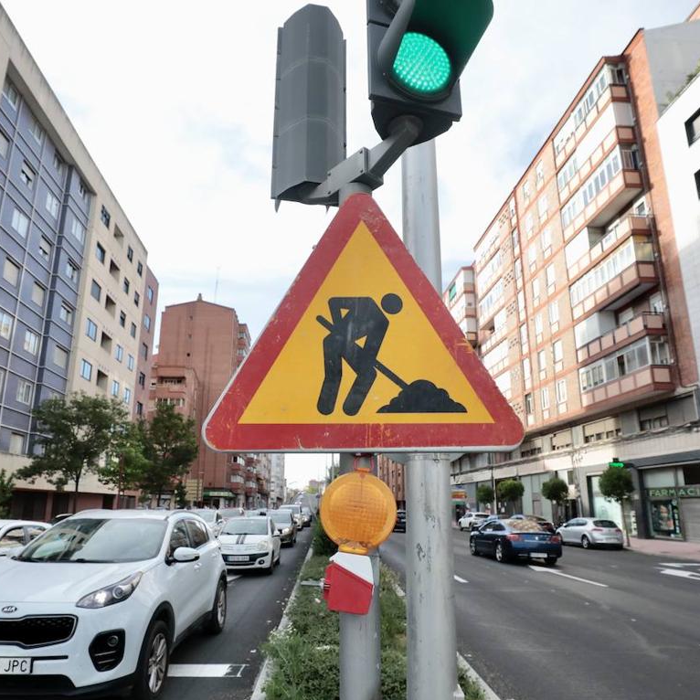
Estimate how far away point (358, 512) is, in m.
1.463
